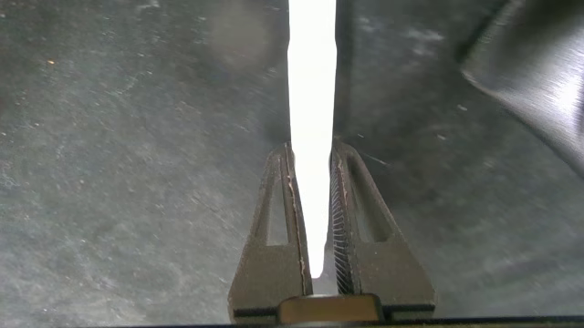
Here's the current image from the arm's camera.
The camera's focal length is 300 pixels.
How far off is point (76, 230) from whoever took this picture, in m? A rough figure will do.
Around 0.17 metres.
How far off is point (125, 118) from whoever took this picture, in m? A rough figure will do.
Around 0.13 metres.
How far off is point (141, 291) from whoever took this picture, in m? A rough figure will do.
Around 0.21 metres.
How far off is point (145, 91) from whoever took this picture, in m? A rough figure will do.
Around 0.12 metres.
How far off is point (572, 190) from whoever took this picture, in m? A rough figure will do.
Around 0.15 metres.
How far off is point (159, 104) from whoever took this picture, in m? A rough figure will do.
Around 0.12 metres.
